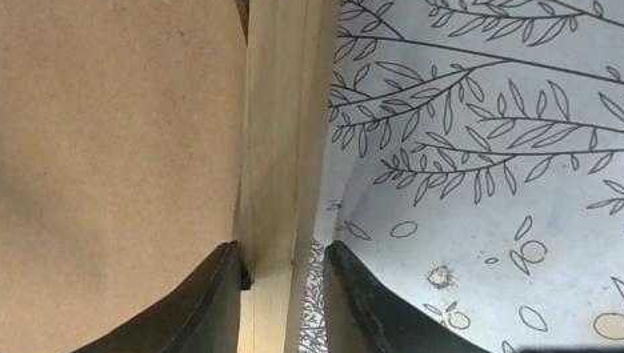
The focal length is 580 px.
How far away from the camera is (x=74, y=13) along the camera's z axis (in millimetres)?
141

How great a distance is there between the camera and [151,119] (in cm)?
14.8

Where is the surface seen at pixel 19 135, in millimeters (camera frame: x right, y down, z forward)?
(-86, -12, 165)

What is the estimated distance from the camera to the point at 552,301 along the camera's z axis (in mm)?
141

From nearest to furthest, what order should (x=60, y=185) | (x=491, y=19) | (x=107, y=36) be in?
(x=491, y=19)
(x=107, y=36)
(x=60, y=185)

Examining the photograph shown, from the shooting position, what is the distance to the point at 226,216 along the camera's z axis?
15.6 cm

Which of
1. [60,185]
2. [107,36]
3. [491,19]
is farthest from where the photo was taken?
[60,185]

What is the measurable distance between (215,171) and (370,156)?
41 mm

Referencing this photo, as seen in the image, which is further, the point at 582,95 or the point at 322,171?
the point at 322,171

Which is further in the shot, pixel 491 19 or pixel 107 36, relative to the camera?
pixel 107 36

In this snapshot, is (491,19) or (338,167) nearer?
(491,19)

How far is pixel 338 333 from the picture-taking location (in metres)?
0.110

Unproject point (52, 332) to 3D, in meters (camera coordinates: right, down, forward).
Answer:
(-0.095, 0.057, 0.206)

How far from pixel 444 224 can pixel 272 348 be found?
0.217 feet

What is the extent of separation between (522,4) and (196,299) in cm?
8.4

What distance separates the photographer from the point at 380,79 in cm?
13.1

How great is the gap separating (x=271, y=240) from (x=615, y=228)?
81 mm

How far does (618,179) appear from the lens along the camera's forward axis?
12.3 cm

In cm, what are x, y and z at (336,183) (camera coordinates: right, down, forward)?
(0.6, 0.2, 14.6)

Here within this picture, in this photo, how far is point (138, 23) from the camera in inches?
5.39

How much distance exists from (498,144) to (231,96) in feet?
0.204

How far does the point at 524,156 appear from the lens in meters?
0.128
